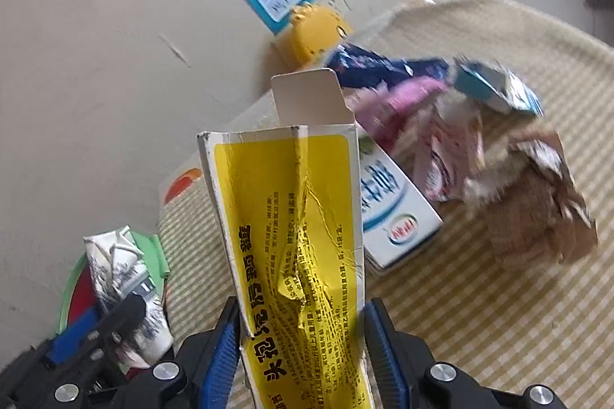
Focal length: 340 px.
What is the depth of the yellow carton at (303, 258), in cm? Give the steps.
Physical size ≈ 4.0 cm
Edge pixels: (232, 274), (361, 247)
Size in pixels = √((361 − 232)² + (274 − 247)²) = 132 px
Distance from the camera = focal length × physical size ÷ size in pixels = 340 × 4.0 ÷ 132 = 10.3 cm
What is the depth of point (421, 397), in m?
0.070
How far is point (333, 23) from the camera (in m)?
0.683
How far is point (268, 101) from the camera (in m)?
0.433
